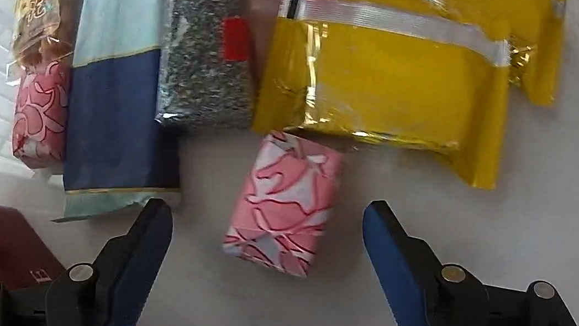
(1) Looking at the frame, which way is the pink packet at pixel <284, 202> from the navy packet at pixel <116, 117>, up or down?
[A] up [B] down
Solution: B
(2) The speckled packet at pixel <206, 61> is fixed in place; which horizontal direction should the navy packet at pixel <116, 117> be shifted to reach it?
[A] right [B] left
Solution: A
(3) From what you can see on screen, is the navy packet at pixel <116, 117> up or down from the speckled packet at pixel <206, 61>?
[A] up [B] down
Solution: B
